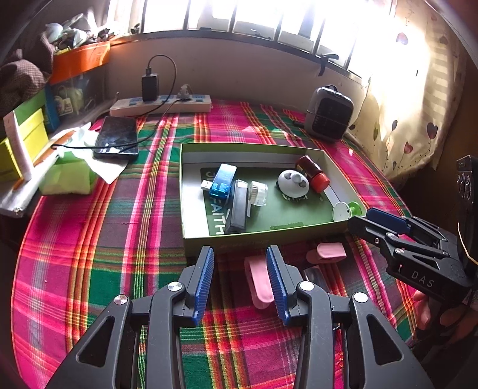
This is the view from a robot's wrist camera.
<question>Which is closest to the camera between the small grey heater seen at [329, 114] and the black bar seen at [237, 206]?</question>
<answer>the black bar</answer>
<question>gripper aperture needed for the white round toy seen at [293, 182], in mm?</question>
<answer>about 47mm</answer>
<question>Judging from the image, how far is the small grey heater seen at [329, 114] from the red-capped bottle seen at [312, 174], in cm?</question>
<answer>about 23.4cm</answer>
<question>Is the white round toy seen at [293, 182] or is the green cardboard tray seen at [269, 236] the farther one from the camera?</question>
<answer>the white round toy</answer>
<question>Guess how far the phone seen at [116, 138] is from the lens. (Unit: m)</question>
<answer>about 0.244m</answer>
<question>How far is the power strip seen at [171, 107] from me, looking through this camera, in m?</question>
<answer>about 0.365m</answer>
